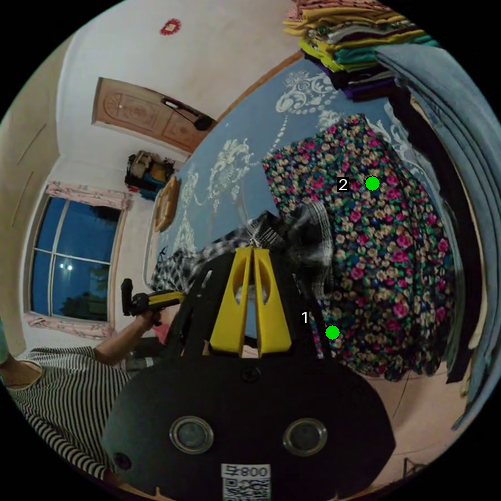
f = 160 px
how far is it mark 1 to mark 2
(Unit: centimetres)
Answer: Best guess: 27.3 cm.
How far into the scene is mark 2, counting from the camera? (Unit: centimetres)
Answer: The camera is 21.3 cm from mark 2.
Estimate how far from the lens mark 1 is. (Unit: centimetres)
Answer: 23.5 cm or so.
